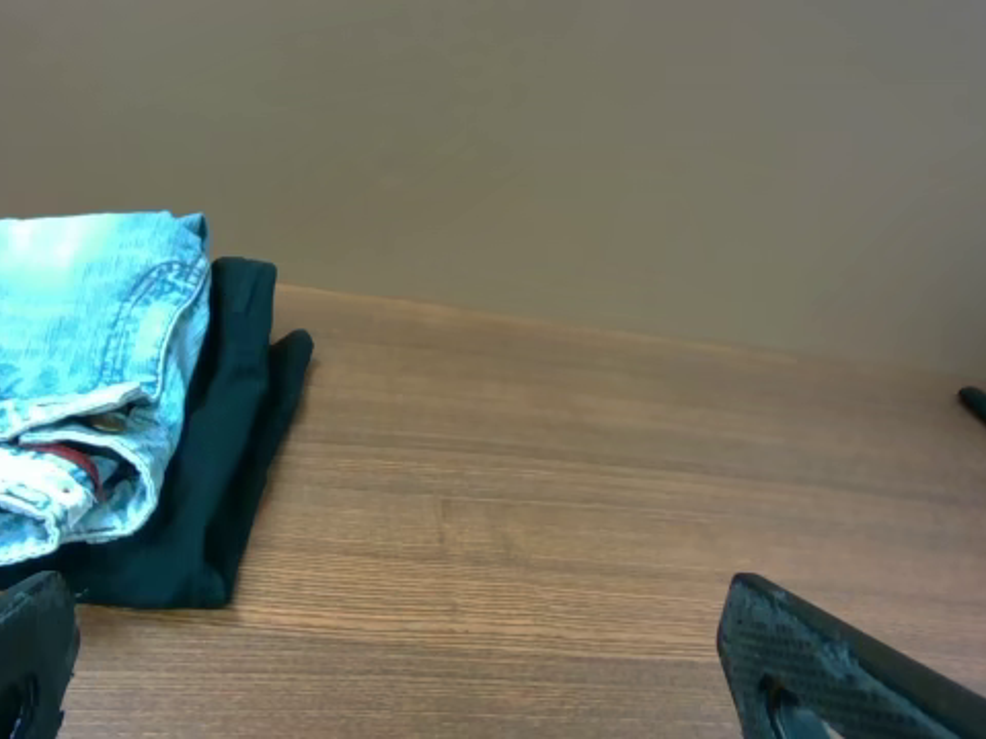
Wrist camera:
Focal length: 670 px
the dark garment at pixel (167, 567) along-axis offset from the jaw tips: 6 inches.
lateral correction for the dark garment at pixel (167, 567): Left.
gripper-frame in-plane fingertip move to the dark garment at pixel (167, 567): Left: 4 inches / down: 5 inches.
